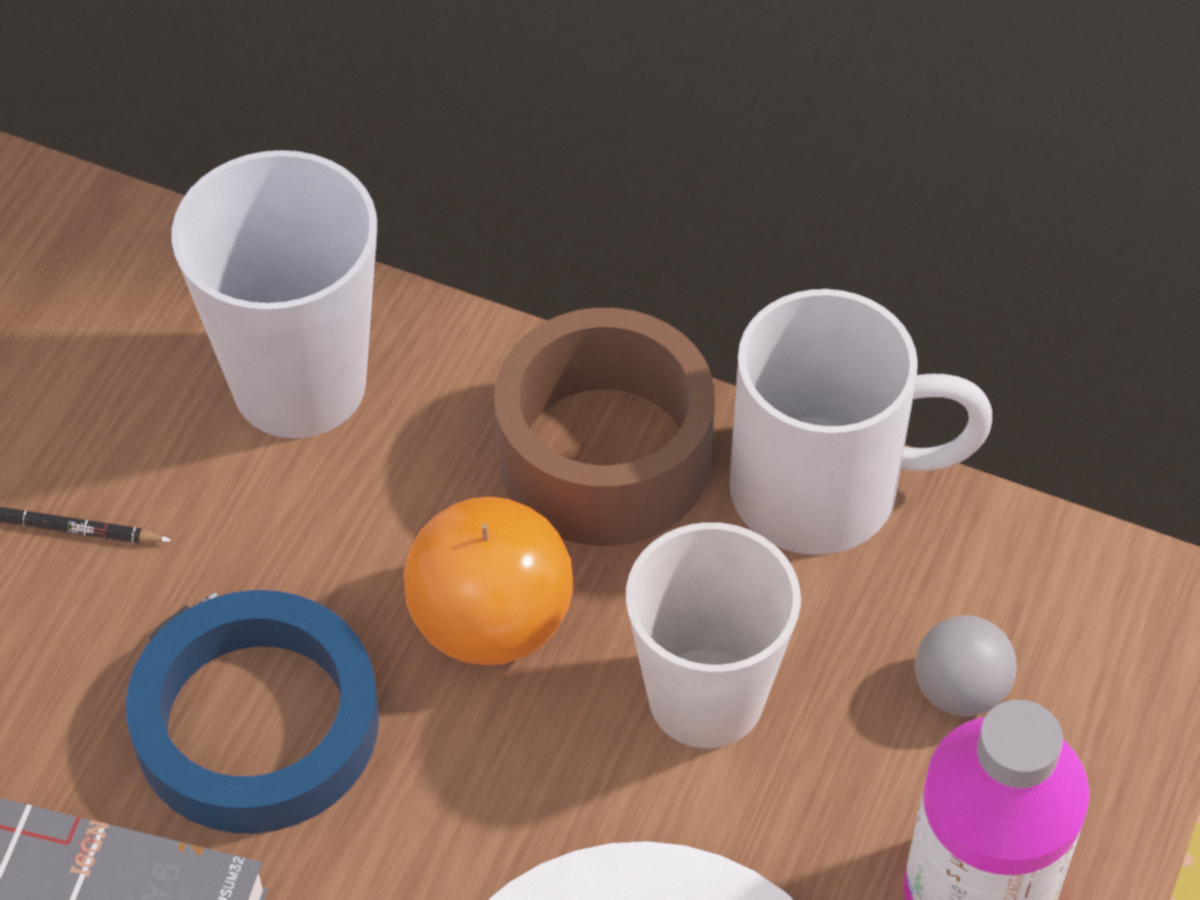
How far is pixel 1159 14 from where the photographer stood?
1267 millimetres

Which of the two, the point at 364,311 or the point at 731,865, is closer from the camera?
the point at 731,865

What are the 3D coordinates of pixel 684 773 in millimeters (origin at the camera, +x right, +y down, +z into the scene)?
(36, 137, 1098)

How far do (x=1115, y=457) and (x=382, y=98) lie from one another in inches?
19.37

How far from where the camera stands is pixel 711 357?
1.64m

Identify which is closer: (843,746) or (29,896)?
(29,896)

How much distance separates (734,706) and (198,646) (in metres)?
0.23

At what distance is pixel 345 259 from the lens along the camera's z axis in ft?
3.86

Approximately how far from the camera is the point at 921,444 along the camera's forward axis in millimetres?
1624

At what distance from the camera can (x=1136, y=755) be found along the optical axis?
1.10m

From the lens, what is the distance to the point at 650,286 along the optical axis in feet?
5.29

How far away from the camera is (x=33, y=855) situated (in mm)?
1048

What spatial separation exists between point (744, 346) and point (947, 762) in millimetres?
216

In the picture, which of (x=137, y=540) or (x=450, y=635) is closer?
(x=450, y=635)

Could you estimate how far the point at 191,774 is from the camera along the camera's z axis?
42.17 inches

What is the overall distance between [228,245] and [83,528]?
14.3 cm

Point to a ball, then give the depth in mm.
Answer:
(965,665), 1082 mm

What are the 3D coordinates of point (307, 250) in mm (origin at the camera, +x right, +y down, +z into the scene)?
(-134, -91, 1186)
